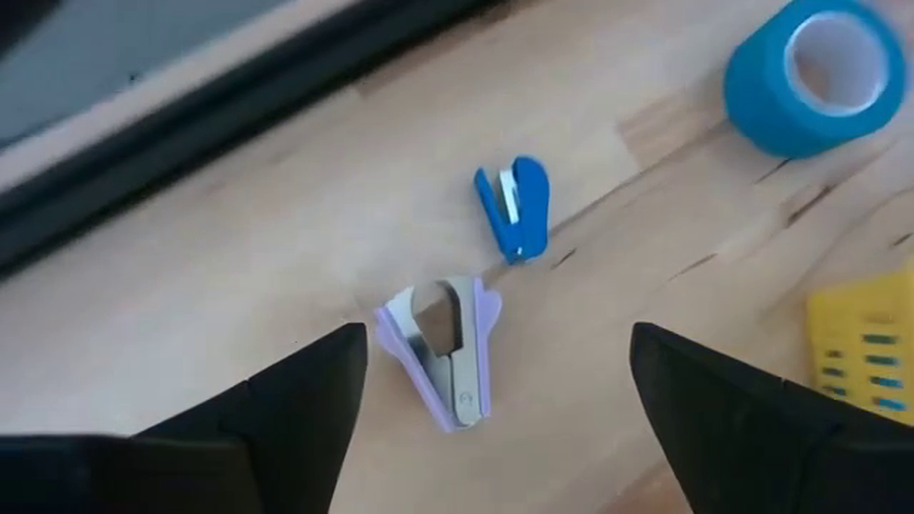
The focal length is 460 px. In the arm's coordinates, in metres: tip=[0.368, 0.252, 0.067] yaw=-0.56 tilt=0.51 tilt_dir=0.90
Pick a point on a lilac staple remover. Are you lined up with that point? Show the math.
Lilac staple remover: pixel (446, 349)
Spot straight below the gripper: (477, 340)
Gap right in the picture ≈ -0.012 m
Gap up in the picture ≈ -0.003 m
Picture right, in the arm's axes = (cos(yaw), sin(yaw)) = (cos(-0.56), sin(-0.56)) = (0.847, -0.531)
Picture up, in the arm's axes = (-sin(yaw), cos(yaw)) = (0.531, 0.847)
Move = gap right × picture right + gap up × picture up = -0.012 × (0.847, -0.531) + (-0.003) × (0.531, 0.847) = (-0.012, 0.004) m
Target = tip + move = (0.368, 0.252) + (-0.012, 0.004) = (0.356, 0.256) m
Distance to move = √((-0.012)² + 0.004²) = 0.013 m
Lined up (within 0.02 m)? 0.013 < 0.02, so yes
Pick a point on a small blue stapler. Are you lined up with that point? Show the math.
Small blue stapler: pixel (514, 207)
Spot straight below the gripper: (477, 340)
Gap right in the picture ≈ 0.014 m
Gap up in the picture ≈ 0.050 m
Picture right, in the arm's axes = (cos(yaw), sin(yaw)) = (cos(-0.56), sin(-0.56)) = (0.847, -0.531)
Picture up, in the arm's axes = (-sin(yaw), cos(yaw)) = (0.531, 0.847)
Move = gap right × picture right + gap up × picture up = 0.014 × (0.847, -0.531) + 0.050 × (0.531, 0.847) = (0.038, 0.035) m
Target = tip + move = (0.368, 0.252) + (0.038, 0.035) = (0.406, 0.287) m
Distance to move = √(0.038² + 0.035²) = 0.052 m
Lined up (within 0.02 m)? 0.052 ≥ 0.02, so no
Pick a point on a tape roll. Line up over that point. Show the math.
Tape roll: pixel (821, 72)
Spot straight below the gripper: (477, 340)
Gap right in the picture ≈ 0.150 m
Gap up in the picture ≈ 0.114 m
Picture right, in the arm's axes = (cos(yaw), sin(yaw)) = (cos(-0.56), sin(-0.56)) = (0.847, -0.531)
Picture up, in the arm's axes = (-sin(yaw), cos(yaw)) = (0.531, 0.847)
Move = gap right × picture right + gap up × picture up = 0.150 × (0.847, -0.531) + 0.114 × (0.531, 0.847) = (0.188, 0.017) m
Target = tip + move = (0.368, 0.252) + (0.188, 0.017) = (0.556, 0.269) m
Distance to move = √(0.188² + 0.017²) = 0.189 m
Lined up already (within 0.02 m)? 0.189 ≥ 0.02, so no
